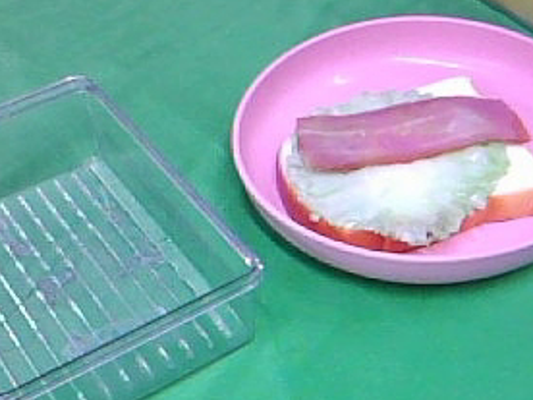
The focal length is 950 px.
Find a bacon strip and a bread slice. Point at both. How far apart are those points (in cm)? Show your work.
Bacon strip: at (425, 128), depth ≈ 51.8 cm
Bread slice: at (528, 188), depth ≈ 49.7 cm
Difference across the image ≈ 6.2 cm
Depth difference = 51.8 - 49.7 = 2.1 cm
Total distance = √(difference across the image² + depth difference²) = √(6.2² + 2.1²) = 6.5 cm
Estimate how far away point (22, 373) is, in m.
0.456
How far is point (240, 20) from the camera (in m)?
0.653
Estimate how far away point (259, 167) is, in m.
0.525
